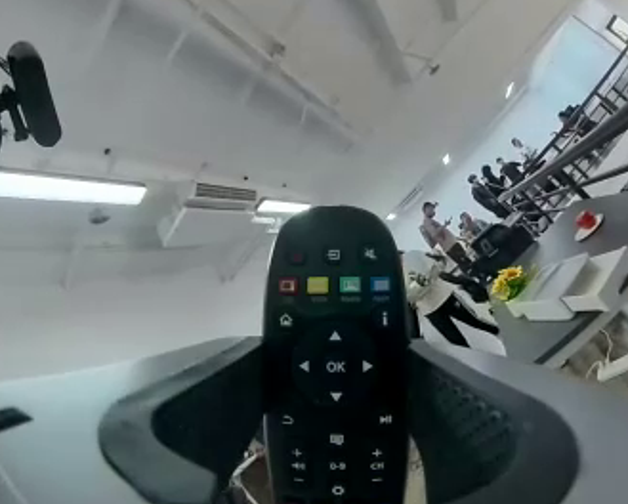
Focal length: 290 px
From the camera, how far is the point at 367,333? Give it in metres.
Approximately 0.103 m.
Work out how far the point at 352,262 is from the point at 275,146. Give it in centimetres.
Approximately 394.7 cm.
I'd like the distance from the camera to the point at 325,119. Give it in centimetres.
Approximately 374.4 cm.
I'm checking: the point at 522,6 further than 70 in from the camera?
Yep.
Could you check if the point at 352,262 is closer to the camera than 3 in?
Nope.
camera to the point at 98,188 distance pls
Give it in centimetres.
Approximately 183.3 cm.
